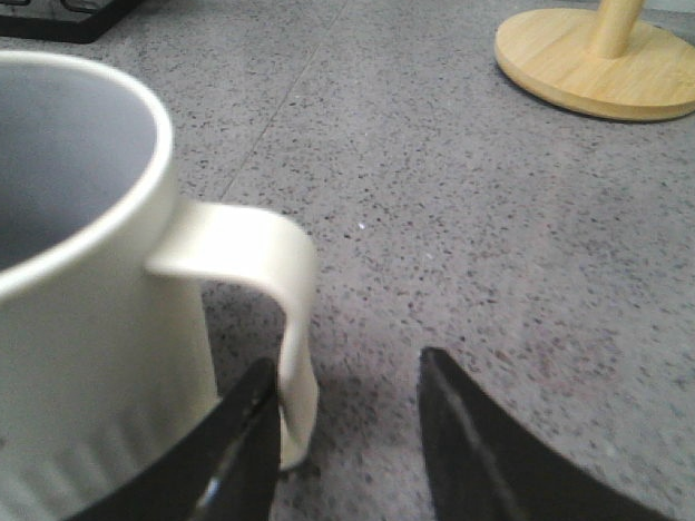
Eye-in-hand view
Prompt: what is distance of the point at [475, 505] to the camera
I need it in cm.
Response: 6.9

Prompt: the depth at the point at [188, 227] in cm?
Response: 8.2

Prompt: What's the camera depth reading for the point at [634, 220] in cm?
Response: 22.3

